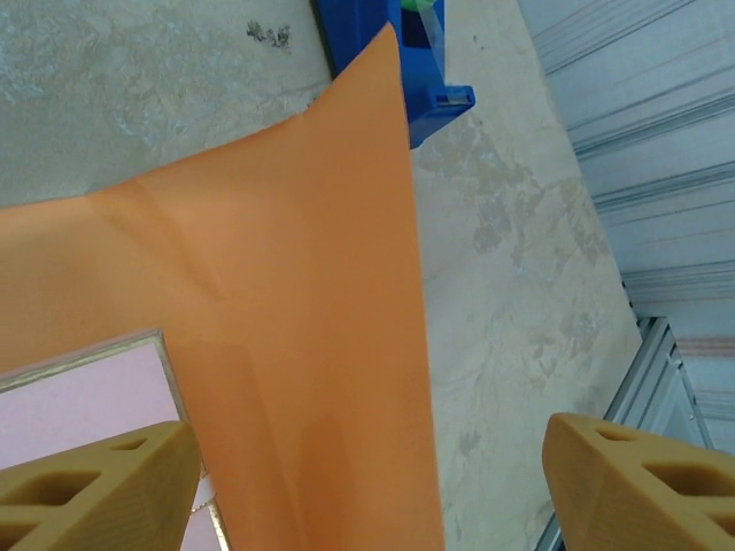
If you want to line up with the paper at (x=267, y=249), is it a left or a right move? That's left.
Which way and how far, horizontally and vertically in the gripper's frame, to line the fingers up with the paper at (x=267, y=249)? The gripper should go 2.2 inches left and 1.0 inches down.
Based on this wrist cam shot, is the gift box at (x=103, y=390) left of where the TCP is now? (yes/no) Yes
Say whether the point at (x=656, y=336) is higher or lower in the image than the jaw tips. The point at (x=656, y=336) is higher in the image.
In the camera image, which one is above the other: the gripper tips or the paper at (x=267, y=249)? In the camera image, the paper at (x=267, y=249) is above the gripper tips.
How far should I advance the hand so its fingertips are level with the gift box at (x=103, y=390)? Roughly 1.4 inches.
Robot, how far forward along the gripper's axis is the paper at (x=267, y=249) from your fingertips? 6.3 inches more.
